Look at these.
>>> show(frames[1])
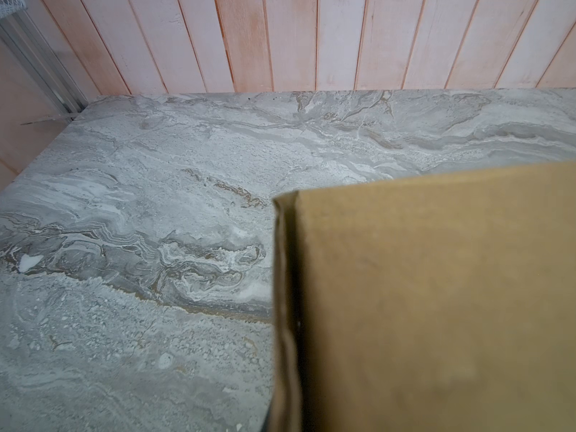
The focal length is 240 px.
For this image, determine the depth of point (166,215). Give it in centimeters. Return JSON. {"estimate_cm": 26.9}
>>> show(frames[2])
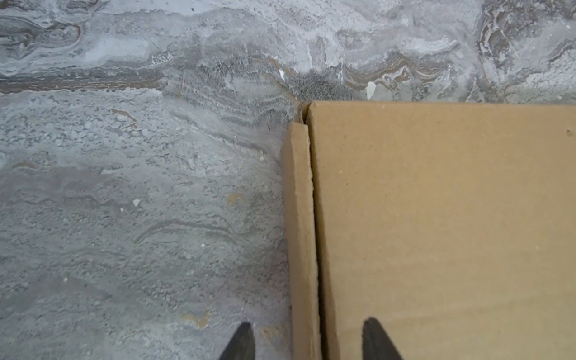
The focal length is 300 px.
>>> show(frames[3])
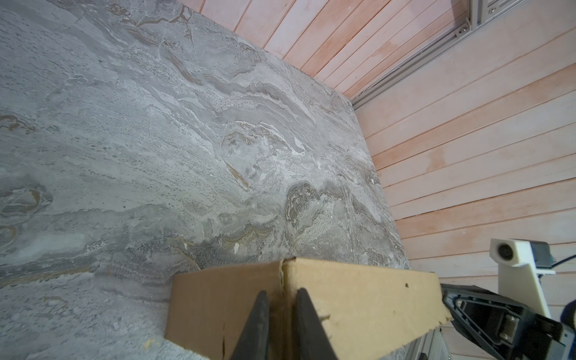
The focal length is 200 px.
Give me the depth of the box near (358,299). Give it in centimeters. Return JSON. {"estimate_cm": 13.0}
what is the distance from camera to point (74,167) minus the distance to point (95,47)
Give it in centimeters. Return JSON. {"estimate_cm": -4.2}
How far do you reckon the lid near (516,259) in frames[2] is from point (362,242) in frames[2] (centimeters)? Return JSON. {"estimate_cm": 8.8}
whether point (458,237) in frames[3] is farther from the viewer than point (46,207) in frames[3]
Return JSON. {"estimate": true}
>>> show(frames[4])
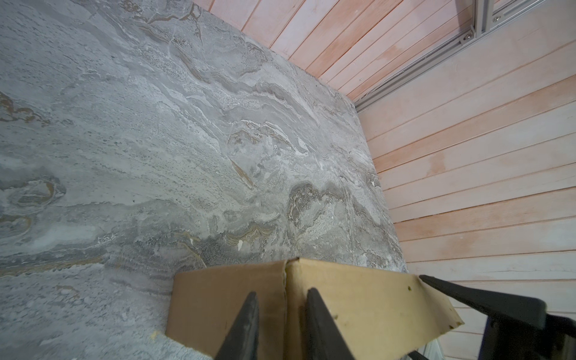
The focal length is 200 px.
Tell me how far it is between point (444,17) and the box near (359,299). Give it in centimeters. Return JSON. {"estimate_cm": 75.0}
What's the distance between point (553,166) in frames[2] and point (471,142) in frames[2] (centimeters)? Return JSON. {"estimate_cm": 5.7}
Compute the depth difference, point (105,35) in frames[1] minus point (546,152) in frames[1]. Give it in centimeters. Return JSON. {"estimate_cm": 11.0}
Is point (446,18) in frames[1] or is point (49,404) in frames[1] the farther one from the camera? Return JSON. {"estimate": "point (446,18) in frames[1]"}
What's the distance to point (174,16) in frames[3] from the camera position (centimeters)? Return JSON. {"estimate_cm": 30.6}
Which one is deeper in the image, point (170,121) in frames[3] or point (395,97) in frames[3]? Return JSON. {"estimate": "point (395,97) in frames[3]"}
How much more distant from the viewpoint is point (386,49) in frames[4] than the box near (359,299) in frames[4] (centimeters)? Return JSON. {"estimate_cm": 45.9}
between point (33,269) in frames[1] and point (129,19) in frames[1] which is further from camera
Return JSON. {"estimate": "point (129,19) in frames[1]"}
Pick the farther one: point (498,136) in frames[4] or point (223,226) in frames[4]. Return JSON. {"estimate": "point (498,136) in frames[4]"}
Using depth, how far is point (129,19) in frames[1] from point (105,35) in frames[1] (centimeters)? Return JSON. {"estimate_cm": 5.1}
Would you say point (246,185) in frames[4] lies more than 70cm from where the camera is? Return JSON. {"estimate": false}
